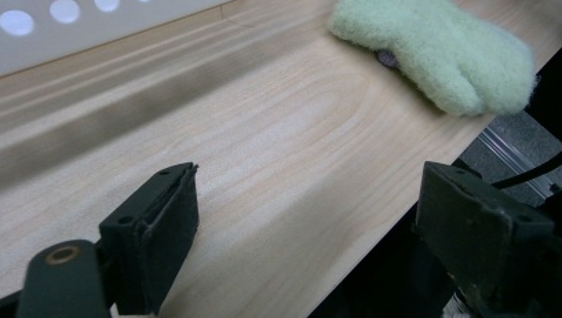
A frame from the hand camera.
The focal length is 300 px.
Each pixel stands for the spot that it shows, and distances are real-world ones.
Operator: how far between the spot at pixel (181, 222) and the spot at pixel (269, 190)
Robot: 4.5 cm
Operator: i need the depth for the spot at pixel (309, 292)
Robot: 10.6 cm
Operator: From the camera, how far is the spot at pixel (181, 222)?
Robot: 8.0 cm
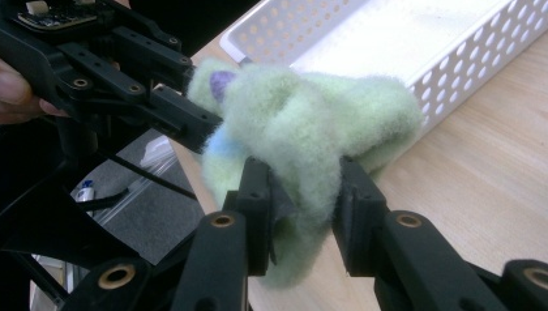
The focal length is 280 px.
Operator: how far between the spot at pixel (269, 110) and the spot at pixel (179, 71)
Robot: 10.6 cm
Operator: i need the depth for the spot at pixel (424, 55)
Robot: 28.1 cm
Operator: From the camera, how far is the spot at pixel (292, 169)?
Robot: 8.5 cm
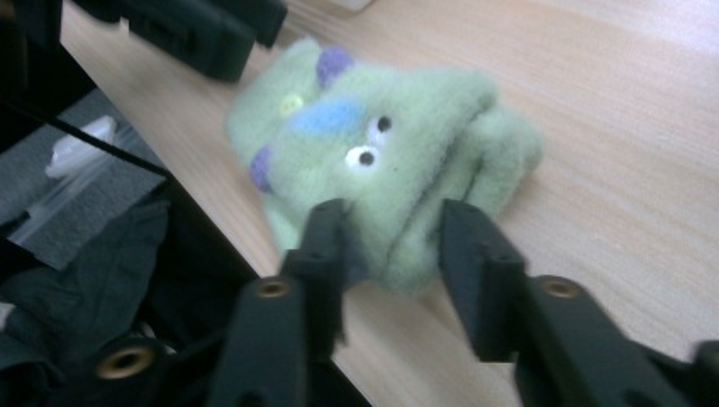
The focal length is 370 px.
Operator: how far between the spot at pixel (292, 372) and the spot at pixel (22, 363)
Robot: 26.5 cm
Operator: i need the depth for the spot at pixel (128, 177)
Robot: 113.2 cm
Operator: From the camera, how far is the spot at pixel (22, 363)?
Robot: 21.8 cm
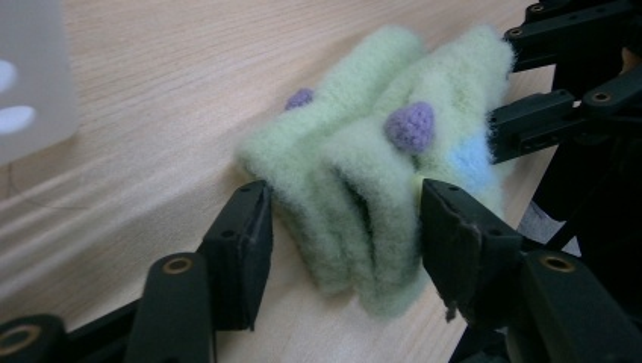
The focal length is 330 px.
Operator: how far between the spot at pixel (193, 32) and the spot at pixel (108, 41)
Robot: 2.9 cm
Operator: i need the depth for the spot at pixel (423, 298)
Robot: 13.2 cm
Operator: From the camera, how far is the spot at pixel (442, 198)?
Robot: 8.2 cm
